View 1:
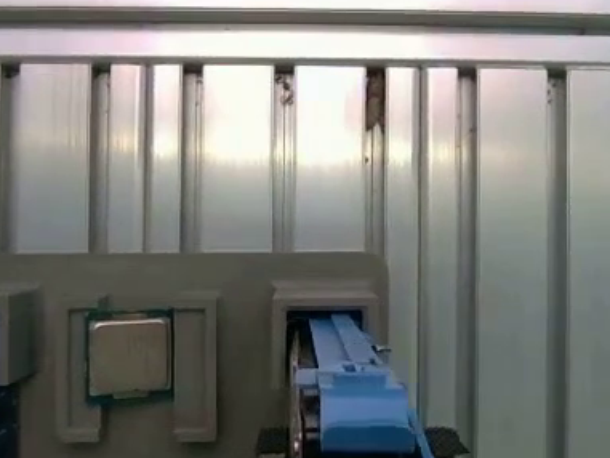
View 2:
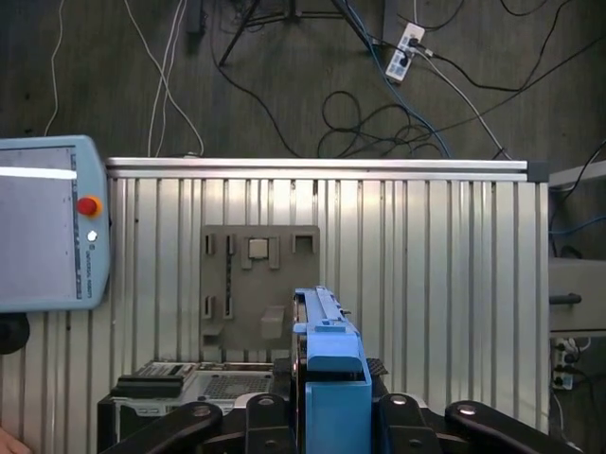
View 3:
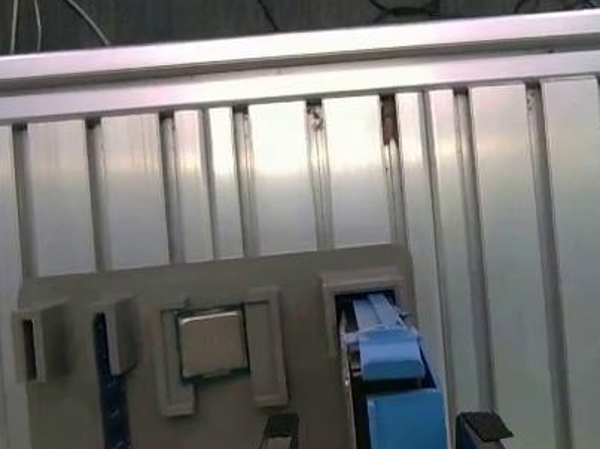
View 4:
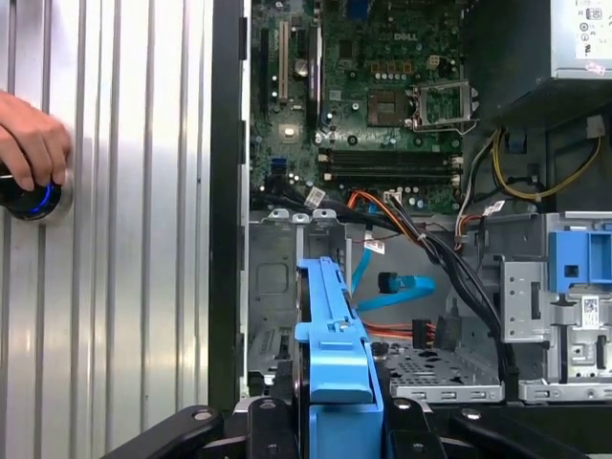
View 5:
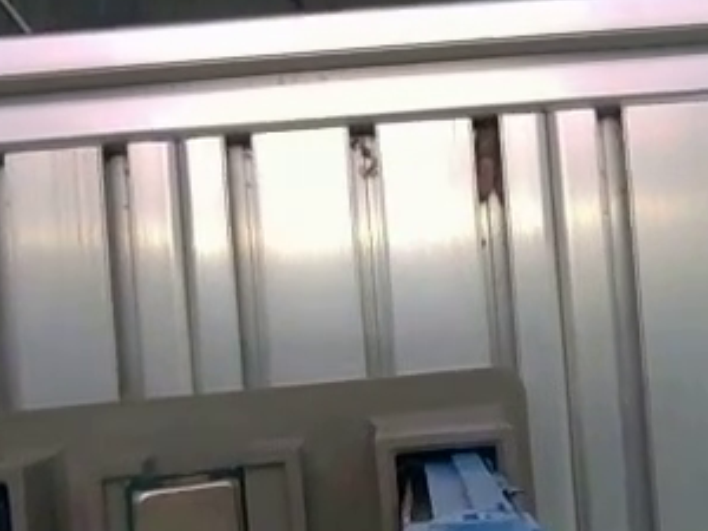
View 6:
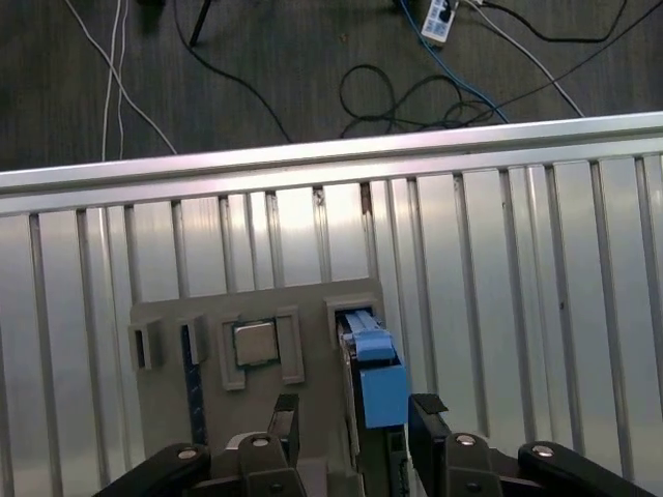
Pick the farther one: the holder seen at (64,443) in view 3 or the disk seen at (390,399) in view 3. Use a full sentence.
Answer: Seen from the camera, of the holder seen at (64,443) in view 3 and the disk seen at (390,399) in view 3 the further one is the holder.
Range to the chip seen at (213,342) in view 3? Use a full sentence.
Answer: The chip seen at (213,342) in view 3 is at a depth of 30.2 centimeters.
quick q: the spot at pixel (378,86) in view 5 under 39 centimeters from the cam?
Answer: yep
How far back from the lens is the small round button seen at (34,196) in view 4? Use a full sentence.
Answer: From where the picture was taken, the small round button seen at (34,196) in view 4 is about 39.0 centimeters away.
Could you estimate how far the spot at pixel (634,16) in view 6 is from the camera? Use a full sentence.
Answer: Looking through the camera, the spot at pixel (634,16) in view 6 is about 122.3 centimeters away.
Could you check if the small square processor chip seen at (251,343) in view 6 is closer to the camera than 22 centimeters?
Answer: nope
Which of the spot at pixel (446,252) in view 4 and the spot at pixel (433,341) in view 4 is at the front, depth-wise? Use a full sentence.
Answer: Comparing the spot at pixel (446,252) in view 4 and the spot at pixel (433,341) in view 4, the smaller distance from the camera belongs to the spot at pixel (433,341) in view 4.
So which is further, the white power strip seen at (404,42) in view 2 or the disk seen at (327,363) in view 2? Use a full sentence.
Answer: Of the pair the white power strip seen at (404,42) in view 2 and the disk seen at (327,363) in view 2, the one farther out is the white power strip.
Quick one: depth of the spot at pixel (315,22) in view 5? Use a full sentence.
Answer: The spot at pixel (315,22) in view 5 sits 30.6 centimeters from the camera.
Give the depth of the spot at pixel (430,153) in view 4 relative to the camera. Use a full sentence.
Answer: In camera coordinates, the spot at pixel (430,153) in view 4 has a depth of 42.2 centimeters.
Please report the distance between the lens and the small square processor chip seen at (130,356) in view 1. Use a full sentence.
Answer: The distance from the camera to the small square processor chip seen at (130,356) in view 1 comes out to 25.7 centimeters.
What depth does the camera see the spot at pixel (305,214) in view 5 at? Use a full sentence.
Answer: The spot at pixel (305,214) in view 5 has a depth from the camera of 30.4 centimeters.
